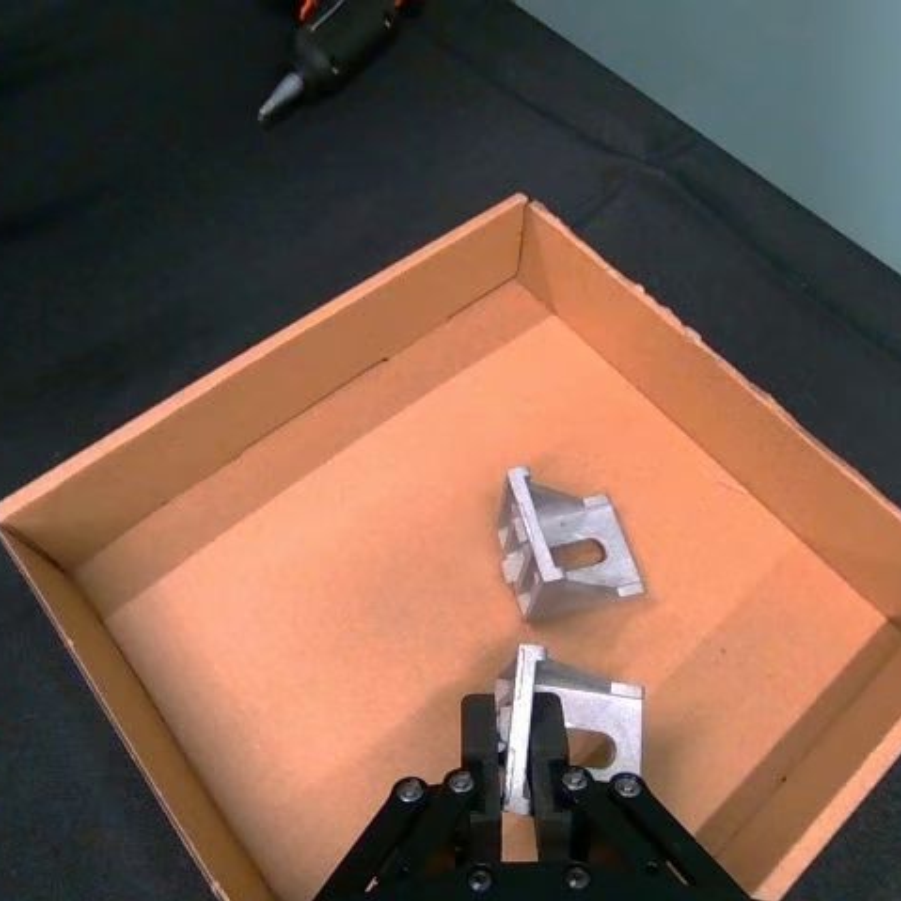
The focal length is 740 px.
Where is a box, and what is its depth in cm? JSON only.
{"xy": [260, 565], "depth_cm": 23.7}
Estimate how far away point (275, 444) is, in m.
0.257
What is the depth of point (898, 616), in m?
0.236
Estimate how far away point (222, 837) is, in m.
0.193
